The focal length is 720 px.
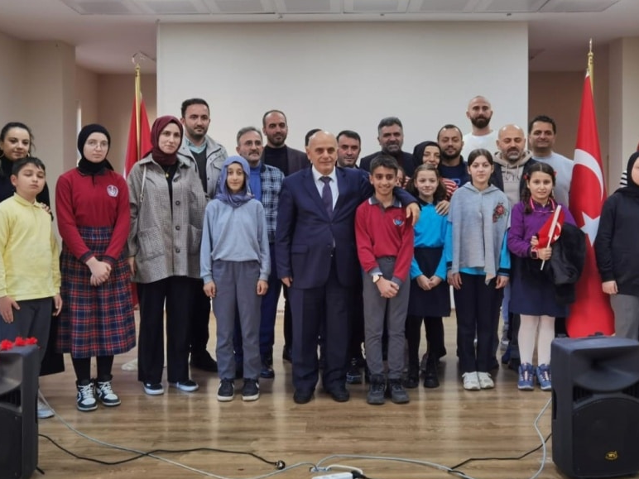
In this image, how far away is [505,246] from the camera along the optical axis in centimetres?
442

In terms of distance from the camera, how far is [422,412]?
4044 millimetres

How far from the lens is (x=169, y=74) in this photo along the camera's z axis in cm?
788

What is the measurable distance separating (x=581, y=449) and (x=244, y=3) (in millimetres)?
5367

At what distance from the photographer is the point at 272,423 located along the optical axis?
3.90 metres

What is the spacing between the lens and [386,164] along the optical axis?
4086 millimetres

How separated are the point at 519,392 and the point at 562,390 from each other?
4.95 feet

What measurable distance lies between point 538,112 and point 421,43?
4747 mm

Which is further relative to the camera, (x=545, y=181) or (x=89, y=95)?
(x=89, y=95)

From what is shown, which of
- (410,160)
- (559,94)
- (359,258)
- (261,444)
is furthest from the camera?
(559,94)

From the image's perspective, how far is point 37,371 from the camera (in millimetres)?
3135

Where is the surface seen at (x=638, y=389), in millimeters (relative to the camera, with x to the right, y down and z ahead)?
(1335, 627, 2998)

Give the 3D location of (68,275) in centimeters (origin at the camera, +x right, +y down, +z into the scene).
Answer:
(-141, 20, 410)

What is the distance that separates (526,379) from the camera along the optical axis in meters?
4.48

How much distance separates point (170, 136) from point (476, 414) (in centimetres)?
236

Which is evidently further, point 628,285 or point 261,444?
point 628,285

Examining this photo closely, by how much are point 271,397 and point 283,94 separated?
430 cm

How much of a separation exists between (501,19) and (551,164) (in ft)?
11.0

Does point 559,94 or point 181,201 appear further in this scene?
point 559,94

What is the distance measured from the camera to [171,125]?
4.28 metres

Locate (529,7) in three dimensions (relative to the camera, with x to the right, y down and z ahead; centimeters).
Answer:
(208, -231, 711)

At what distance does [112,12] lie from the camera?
7345 mm

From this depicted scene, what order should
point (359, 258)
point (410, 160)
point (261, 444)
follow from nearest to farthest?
point (261, 444) → point (359, 258) → point (410, 160)
